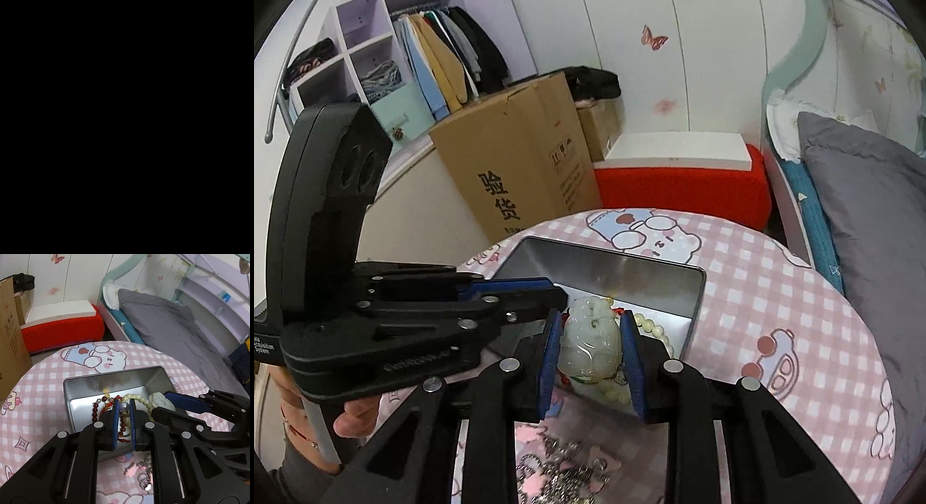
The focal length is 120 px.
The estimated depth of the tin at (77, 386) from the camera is 141 millimetres.
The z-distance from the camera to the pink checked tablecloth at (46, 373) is 181 millimetres.
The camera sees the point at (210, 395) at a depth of 124 millimetres.
